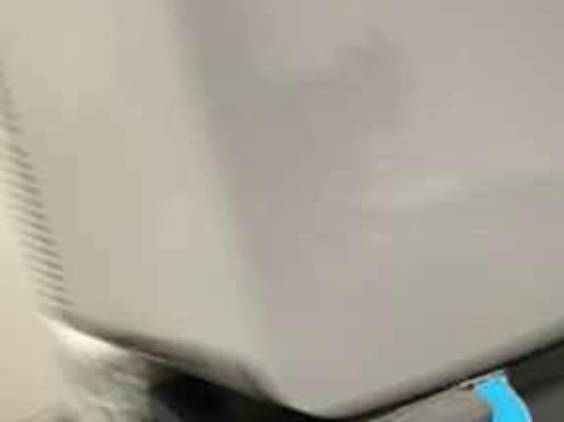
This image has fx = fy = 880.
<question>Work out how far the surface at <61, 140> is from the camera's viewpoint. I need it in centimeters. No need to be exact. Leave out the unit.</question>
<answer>44</answer>
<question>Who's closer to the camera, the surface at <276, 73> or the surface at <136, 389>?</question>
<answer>surface at <276, 73></answer>
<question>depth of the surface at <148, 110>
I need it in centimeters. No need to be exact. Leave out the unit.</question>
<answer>35</answer>
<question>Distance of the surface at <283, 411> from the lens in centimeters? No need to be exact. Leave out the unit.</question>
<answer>37</answer>
